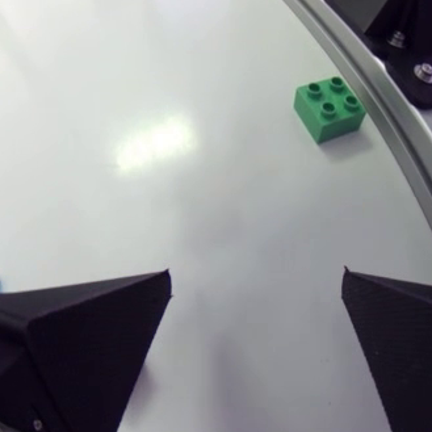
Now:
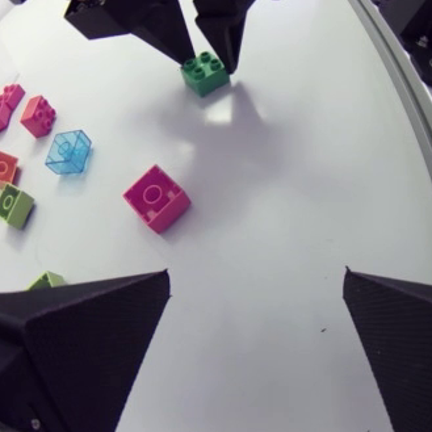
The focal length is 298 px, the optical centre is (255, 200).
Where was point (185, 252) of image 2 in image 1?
[153, 413]
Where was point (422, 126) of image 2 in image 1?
[413, 164]
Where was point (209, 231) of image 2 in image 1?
[172, 385]
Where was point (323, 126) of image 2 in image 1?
[282, 194]
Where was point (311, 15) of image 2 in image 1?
[230, 18]
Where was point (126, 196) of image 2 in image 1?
hidden
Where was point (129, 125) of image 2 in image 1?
[28, 241]
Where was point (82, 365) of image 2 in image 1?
on the gripper
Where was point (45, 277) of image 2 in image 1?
out of view
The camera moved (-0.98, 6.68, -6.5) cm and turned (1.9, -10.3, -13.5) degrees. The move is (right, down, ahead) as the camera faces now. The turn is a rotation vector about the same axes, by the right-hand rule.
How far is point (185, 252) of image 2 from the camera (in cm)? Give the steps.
Match in image 1: (153, 413)
Lens distortion: too large to triangulate
Depth ≈ 18.9 cm
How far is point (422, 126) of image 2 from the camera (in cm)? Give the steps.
Match in image 1: (413, 164)
Lens distortion: too large to triangulate
Depth ≈ 20.1 cm
